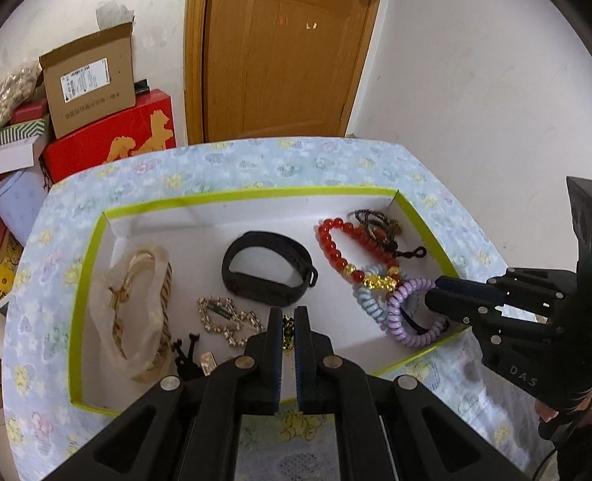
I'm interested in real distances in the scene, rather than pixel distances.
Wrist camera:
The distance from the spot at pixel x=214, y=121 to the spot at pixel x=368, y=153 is 27 inches.
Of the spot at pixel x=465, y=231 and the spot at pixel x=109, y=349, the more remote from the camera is the spot at pixel x=465, y=231.
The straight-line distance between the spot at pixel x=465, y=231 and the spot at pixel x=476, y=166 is 37 inches.
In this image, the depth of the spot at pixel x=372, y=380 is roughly 3 inches.
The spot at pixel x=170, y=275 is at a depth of 6 inches.
